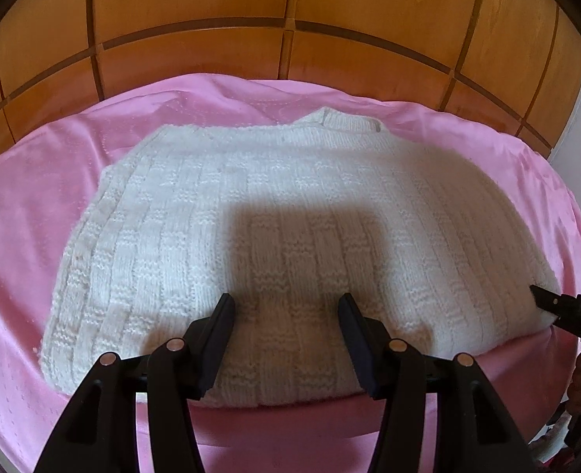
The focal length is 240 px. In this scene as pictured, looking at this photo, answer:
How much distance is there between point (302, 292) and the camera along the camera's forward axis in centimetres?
12.2

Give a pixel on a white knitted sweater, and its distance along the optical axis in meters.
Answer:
[286, 213], 0.149 meters

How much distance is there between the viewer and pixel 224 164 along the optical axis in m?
0.17

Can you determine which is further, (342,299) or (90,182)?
(90,182)

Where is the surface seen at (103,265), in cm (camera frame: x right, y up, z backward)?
(-10.9, -1.6, -10.9)

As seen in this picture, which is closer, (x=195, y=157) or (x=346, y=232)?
(x=346, y=232)

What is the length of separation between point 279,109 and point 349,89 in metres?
0.21

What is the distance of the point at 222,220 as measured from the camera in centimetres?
14.0

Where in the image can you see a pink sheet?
(32, 233)

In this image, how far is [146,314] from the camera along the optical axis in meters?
0.10

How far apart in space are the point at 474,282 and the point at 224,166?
0.20 m

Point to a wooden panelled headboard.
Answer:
[286, 29]

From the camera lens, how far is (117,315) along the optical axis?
9.7 centimetres

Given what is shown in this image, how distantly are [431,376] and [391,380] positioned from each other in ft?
0.05

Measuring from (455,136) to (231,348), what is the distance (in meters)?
0.50

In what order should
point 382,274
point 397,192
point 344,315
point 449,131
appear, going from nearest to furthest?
point 344,315, point 382,274, point 397,192, point 449,131

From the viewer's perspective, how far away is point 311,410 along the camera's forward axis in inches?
3.55

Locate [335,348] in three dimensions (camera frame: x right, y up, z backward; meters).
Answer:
(0.022, -0.053, -0.106)

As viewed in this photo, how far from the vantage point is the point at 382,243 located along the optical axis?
14.3cm

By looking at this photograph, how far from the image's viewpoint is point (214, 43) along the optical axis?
0.31 metres
